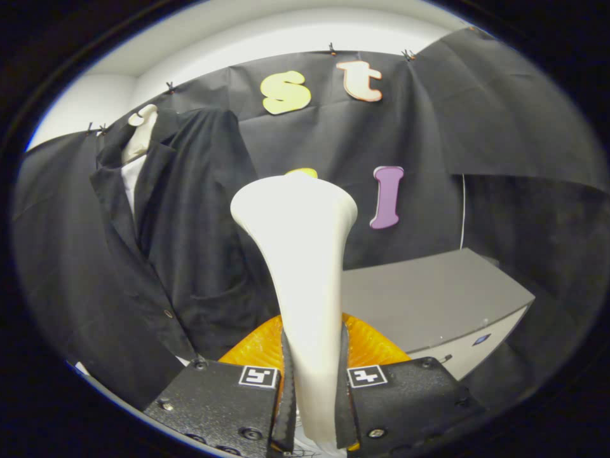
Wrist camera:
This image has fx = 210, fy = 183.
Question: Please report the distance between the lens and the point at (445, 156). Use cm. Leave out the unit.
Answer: 69.4

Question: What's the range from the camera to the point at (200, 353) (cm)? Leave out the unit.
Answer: 34.3

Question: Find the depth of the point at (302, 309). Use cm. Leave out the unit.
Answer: 10.7

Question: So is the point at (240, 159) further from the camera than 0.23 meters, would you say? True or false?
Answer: True.

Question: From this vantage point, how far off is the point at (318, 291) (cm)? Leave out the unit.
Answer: 11.1

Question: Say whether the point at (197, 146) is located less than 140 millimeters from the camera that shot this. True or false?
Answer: False.

